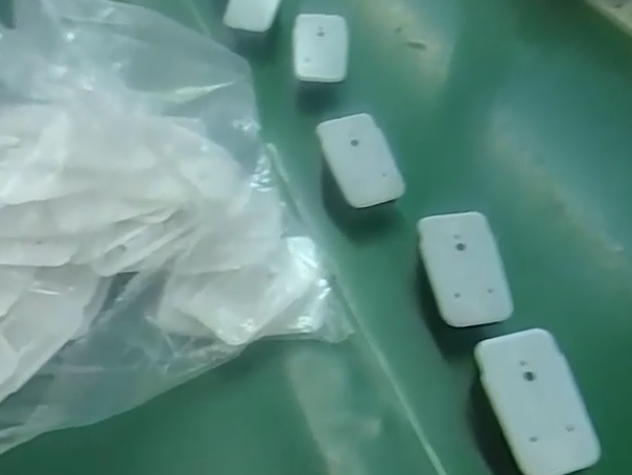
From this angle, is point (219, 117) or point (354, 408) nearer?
point (354, 408)

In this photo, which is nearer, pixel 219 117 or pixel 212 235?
pixel 212 235

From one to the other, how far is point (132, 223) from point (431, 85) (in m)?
0.582

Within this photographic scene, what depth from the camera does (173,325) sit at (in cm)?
35.9

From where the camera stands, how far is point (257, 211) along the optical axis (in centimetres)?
35.5

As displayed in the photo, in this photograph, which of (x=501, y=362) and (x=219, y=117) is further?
(x=219, y=117)

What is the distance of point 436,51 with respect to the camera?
0.842m

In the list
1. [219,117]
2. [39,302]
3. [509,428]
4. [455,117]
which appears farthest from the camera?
[455,117]

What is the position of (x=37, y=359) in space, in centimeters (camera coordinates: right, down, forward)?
(-14.6, 6.4, 33.9)

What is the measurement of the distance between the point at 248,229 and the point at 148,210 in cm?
6.5

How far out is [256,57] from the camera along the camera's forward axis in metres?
0.568

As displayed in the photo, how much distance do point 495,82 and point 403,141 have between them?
183 mm

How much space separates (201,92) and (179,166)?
0.154 feet

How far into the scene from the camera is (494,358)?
32.1cm

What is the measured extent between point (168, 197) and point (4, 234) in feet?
0.302

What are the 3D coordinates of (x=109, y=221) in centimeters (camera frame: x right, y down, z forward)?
(-11.9, -0.9, 37.2)

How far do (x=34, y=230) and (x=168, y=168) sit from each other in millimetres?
83

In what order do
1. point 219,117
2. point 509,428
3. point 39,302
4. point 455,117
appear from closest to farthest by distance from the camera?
point 509,428 → point 39,302 → point 219,117 → point 455,117

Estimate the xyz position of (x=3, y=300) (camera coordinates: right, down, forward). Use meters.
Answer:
(-0.163, 0.033, 0.338)

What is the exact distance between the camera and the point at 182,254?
0.368m

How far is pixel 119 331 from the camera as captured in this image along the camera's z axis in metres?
0.356

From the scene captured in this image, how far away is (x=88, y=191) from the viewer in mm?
373

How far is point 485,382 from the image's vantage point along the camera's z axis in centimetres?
31.8
